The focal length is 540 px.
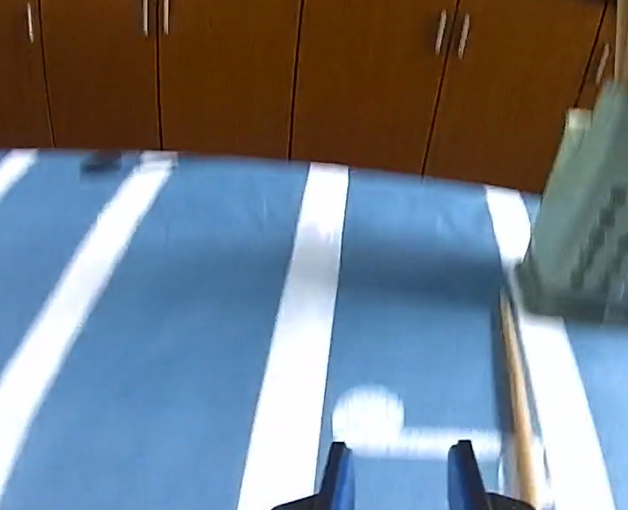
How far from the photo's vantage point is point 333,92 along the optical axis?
1.399 m

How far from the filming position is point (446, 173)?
151.4 centimetres

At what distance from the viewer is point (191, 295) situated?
0.289m

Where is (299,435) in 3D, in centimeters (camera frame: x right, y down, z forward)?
(-0.7, 7.6, 22.2)

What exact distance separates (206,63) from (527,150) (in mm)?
912

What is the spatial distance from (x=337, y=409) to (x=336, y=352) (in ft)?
0.112

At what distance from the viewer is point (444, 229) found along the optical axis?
35.4 centimetres

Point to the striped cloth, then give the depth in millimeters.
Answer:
[52, 370], 241 millimeters

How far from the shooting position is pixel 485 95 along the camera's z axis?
1.350 metres

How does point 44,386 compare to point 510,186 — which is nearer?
point 44,386

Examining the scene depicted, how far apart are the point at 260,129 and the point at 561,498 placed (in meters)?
1.390

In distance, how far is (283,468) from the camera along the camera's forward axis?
0.208 metres

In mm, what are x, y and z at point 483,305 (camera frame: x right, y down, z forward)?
(96, 28, 297)

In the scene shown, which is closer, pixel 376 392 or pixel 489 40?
pixel 376 392

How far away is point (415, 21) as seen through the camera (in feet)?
4.118

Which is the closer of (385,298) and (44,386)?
(44,386)

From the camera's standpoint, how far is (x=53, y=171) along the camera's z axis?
1.293 ft

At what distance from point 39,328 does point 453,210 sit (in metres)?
0.279
